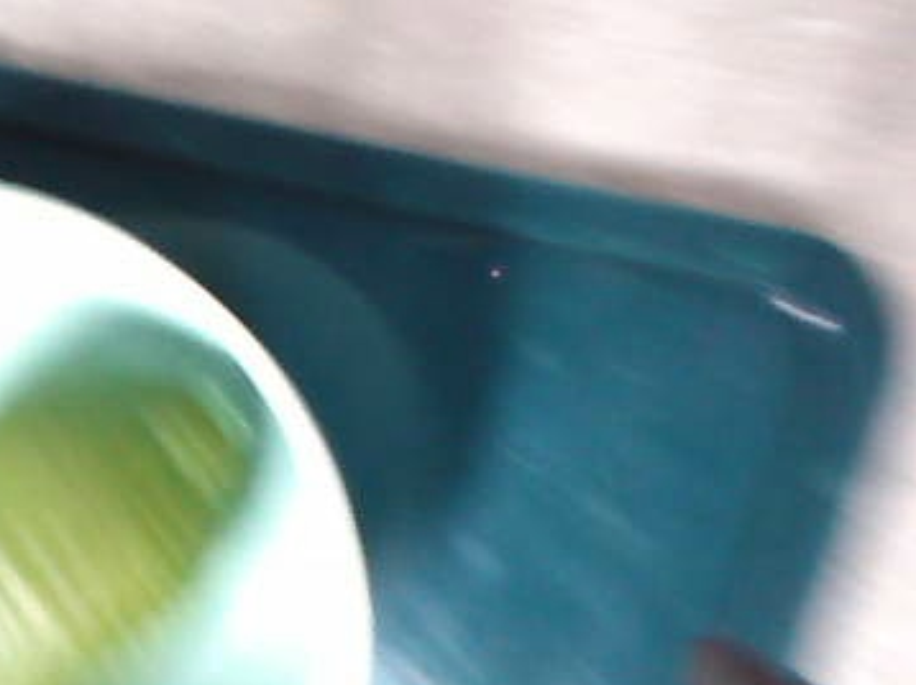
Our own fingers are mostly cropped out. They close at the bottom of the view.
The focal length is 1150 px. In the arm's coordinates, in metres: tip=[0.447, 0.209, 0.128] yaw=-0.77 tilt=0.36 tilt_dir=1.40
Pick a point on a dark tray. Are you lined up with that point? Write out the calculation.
Dark tray: at (592, 400)
Where the gripper would land: (425, 534)
Gap right in the picture ≈ 0.029 m
Gap up in the picture ≈ 0.025 m
Picture right, in the arm's axes = (cos(yaw), sin(yaw)) = (cos(-0.77), sin(-0.77)) = (0.718, -0.696)
Picture up, in the arm's axes = (-sin(yaw), cos(yaw)) = (0.696, 0.718)
Move = gap right * picture right + gap up * picture up = 0.029 * (0.718, -0.696) + 0.025 * (0.696, 0.718) = (0.038, -0.002) m
Goal = tip + move = (0.447, 0.209) + (0.038, -0.002) = (0.485, 0.207) m
Length of the move = sqrt(0.038^2 + (-0.002)^2) = 0.038 m
Lined up (within 0.02 m)? 0.038 >= 0.02, so no
